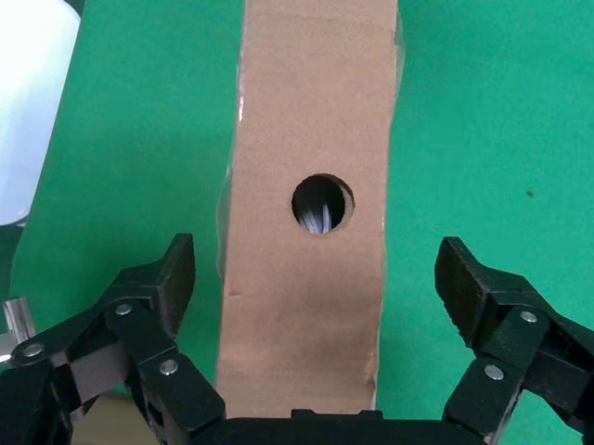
the camera and pixel 543,40 more than 1000 millimeters apart? (Y/N)
N
Roughly how far is pixel 543,78 from pixel 211,252 in the actual scene? (Unit: mm)
378 millimeters
Depth estimate for pixel 192,136, please. (Unit: mm)
389 millimeters
From this vantage point, how far off is pixel 543,78? (Unit: mm)
416 millimeters
I'd like the distance from the camera to pixel 473,150. (Unit: mm)
410 millimeters
